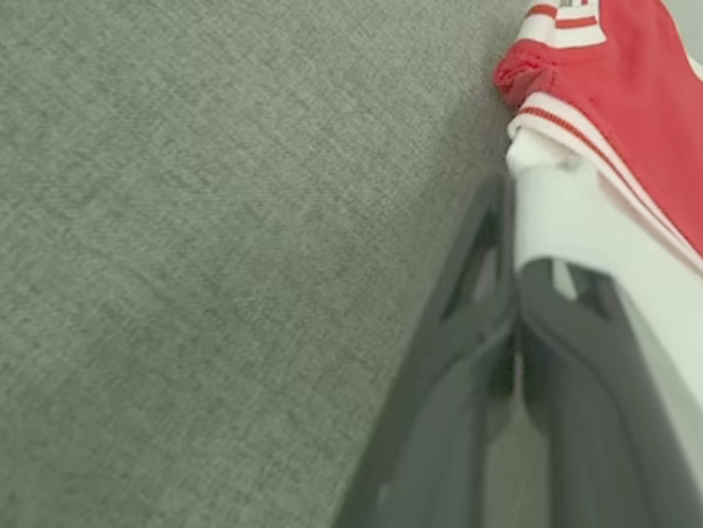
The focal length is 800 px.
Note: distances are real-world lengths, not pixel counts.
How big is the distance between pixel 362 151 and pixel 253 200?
0.035m

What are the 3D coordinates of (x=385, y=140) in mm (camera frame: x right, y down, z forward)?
(9, -31, 198)

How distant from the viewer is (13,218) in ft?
0.459

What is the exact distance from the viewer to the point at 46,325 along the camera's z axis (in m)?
0.138

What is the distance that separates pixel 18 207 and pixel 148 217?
0.022m

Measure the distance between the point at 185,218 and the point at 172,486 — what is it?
0.048 m

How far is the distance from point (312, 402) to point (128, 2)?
8.9 cm

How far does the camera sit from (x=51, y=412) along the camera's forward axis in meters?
0.135

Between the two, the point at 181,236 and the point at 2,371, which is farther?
the point at 181,236

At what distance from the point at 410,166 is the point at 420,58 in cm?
4.0

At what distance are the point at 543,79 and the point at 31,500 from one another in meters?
0.184

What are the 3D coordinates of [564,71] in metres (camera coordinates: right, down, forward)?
(0.075, -0.068, 0.267)

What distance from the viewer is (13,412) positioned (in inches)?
5.20

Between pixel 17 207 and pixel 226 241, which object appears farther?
pixel 226 241

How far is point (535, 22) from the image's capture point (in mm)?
263

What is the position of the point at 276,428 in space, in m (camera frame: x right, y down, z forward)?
(-0.013, 0.030, 0.155)

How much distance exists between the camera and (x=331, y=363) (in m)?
0.166

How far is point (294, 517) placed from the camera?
0.498 feet

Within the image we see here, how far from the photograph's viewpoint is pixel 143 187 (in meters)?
0.155

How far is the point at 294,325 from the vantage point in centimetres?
16.4
